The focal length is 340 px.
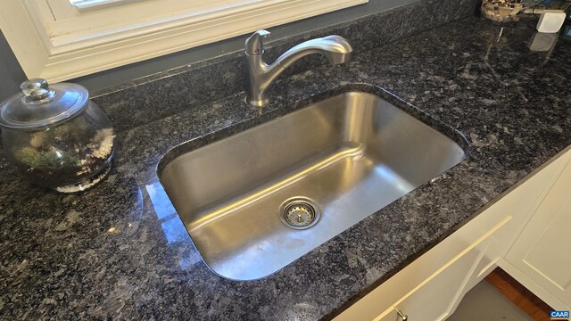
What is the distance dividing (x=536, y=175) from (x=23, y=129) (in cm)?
105

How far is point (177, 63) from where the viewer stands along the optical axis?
0.85 meters

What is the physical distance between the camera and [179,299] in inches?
20.2

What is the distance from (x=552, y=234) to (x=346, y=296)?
3.21 ft

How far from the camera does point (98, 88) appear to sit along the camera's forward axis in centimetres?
78

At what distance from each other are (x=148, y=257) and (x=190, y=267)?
0.08 meters

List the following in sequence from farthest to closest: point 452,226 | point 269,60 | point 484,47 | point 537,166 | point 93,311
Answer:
point 484,47
point 269,60
point 537,166
point 452,226
point 93,311

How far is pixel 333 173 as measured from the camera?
1049 millimetres

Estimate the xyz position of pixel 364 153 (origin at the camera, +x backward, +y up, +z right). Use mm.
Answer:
(-1078, 21, 247)

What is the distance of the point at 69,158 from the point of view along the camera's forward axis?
614 mm

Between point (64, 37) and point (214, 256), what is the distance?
578 millimetres

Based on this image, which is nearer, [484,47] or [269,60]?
[269,60]

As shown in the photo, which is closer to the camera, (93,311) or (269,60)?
(93,311)

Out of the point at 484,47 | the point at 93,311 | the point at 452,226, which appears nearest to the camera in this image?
the point at 93,311

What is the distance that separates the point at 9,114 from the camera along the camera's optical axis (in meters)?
0.58

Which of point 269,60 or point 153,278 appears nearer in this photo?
point 153,278

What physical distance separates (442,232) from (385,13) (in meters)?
0.79

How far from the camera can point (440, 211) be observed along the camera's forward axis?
25.0 inches

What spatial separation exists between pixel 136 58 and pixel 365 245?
643 millimetres

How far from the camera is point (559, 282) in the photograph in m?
1.21

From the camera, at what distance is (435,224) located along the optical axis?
0.61 m

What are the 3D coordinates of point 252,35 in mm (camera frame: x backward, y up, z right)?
(-865, 315, -84)

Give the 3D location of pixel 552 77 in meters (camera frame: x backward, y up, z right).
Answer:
(-1.00, 0.24, 0.78)
